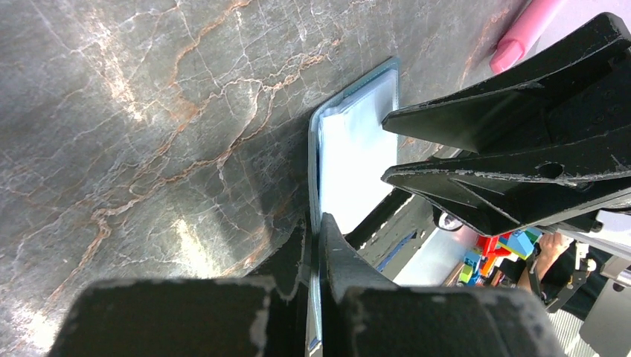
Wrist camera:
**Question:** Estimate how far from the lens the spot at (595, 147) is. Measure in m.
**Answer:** 0.138 m

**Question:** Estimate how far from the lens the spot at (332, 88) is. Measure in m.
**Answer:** 0.176 m

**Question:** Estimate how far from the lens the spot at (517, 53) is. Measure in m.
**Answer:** 0.351 m

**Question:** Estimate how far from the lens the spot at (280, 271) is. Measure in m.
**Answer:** 0.081 m

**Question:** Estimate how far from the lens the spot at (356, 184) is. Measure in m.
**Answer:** 0.220 m

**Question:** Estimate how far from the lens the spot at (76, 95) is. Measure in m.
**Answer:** 0.092 m

